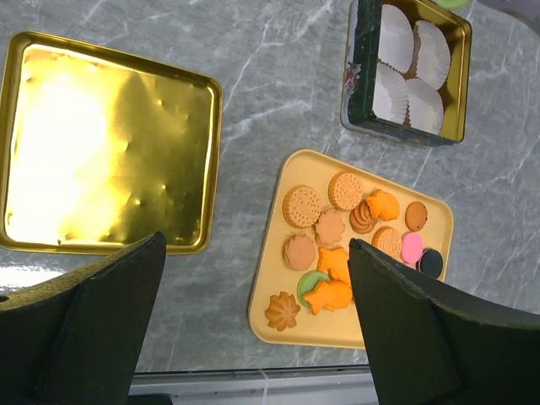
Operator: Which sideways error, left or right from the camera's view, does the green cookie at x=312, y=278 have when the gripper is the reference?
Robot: Right
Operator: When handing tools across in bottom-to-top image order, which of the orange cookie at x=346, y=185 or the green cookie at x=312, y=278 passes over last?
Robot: The orange cookie
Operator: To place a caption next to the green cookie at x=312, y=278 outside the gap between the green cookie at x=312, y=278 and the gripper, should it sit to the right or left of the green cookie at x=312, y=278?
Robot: Right
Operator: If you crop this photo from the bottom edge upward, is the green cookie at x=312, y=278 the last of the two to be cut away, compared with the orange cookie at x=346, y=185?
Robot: No
